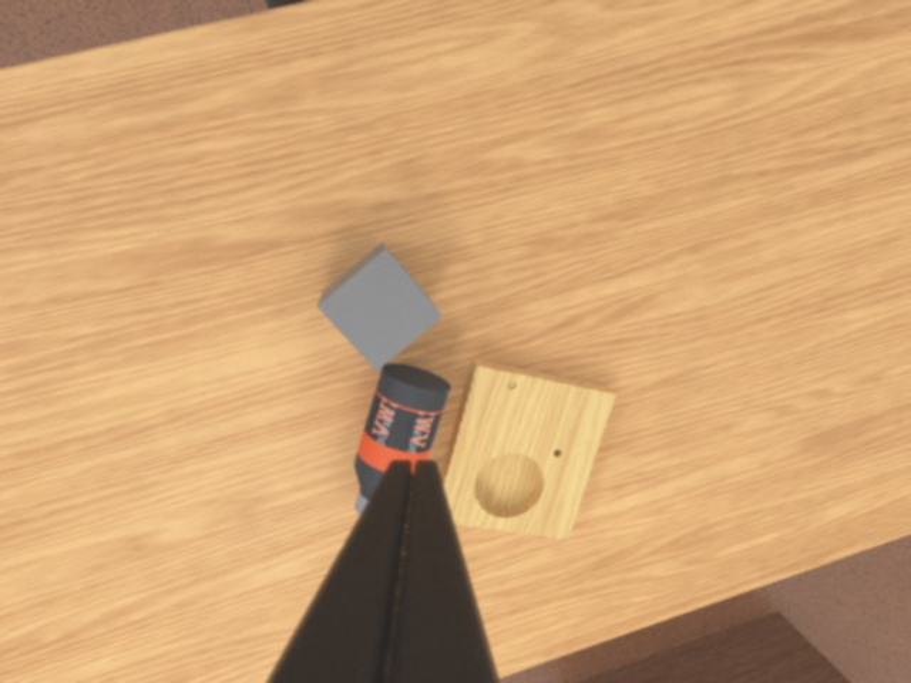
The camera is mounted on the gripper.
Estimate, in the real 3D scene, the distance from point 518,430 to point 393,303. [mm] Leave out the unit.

142

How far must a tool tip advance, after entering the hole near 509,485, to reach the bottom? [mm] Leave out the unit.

15

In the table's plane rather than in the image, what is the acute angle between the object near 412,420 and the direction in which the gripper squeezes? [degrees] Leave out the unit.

72

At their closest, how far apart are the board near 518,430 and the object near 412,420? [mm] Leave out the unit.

17

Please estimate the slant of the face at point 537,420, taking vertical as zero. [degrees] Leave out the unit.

90

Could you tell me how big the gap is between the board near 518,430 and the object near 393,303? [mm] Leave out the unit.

52

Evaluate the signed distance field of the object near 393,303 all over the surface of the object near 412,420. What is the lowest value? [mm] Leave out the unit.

8

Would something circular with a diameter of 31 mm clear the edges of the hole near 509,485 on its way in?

yes

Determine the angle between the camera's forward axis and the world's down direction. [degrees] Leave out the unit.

17

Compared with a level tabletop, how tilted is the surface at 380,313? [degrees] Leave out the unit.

0

